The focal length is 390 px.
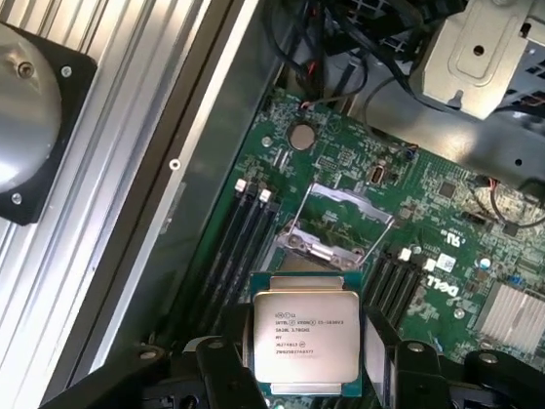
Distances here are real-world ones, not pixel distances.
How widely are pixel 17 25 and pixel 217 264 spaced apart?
279 millimetres

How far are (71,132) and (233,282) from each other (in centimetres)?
19.4

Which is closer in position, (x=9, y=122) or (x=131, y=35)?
(x=9, y=122)

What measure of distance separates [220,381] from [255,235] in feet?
0.73

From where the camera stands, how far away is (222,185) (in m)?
0.31

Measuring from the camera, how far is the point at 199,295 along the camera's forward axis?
311 millimetres

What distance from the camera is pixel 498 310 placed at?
28.8cm

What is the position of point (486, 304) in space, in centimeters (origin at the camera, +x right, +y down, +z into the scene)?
(16.6, 7.7, 29.4)

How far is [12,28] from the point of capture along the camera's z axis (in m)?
0.34

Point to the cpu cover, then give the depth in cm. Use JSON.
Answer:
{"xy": [337, 225], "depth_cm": 30.5}

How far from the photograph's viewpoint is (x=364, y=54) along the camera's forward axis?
318mm

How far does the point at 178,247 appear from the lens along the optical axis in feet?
0.85

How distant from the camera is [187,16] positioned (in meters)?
0.33

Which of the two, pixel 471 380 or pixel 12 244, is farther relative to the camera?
pixel 12 244

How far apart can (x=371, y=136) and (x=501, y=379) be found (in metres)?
0.23

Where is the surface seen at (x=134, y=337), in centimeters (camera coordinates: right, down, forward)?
(-9.5, 9.1, 26.2)

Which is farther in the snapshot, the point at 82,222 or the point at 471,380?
the point at 82,222

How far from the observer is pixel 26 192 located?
0.33 m
